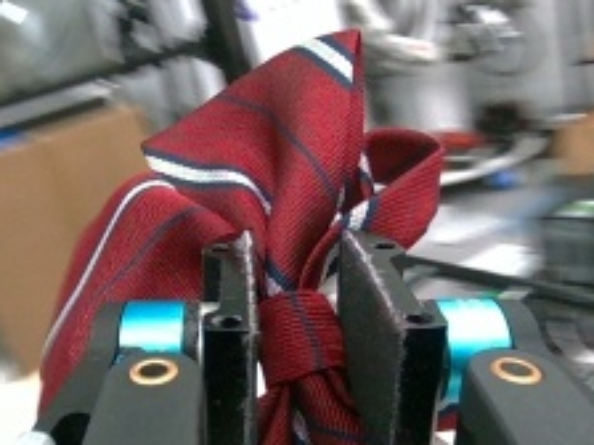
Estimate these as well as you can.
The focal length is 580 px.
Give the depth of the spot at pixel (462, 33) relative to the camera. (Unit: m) 2.98 m
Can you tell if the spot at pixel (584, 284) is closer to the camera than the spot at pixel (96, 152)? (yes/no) yes
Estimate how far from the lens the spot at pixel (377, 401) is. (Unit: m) 0.08 m
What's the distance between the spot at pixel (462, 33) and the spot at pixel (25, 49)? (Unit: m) 2.04 m
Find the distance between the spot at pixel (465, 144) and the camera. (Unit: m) 2.99 m
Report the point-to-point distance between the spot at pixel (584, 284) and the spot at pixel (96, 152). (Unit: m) 1.55 m
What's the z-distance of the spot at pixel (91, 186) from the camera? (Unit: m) 1.99 m
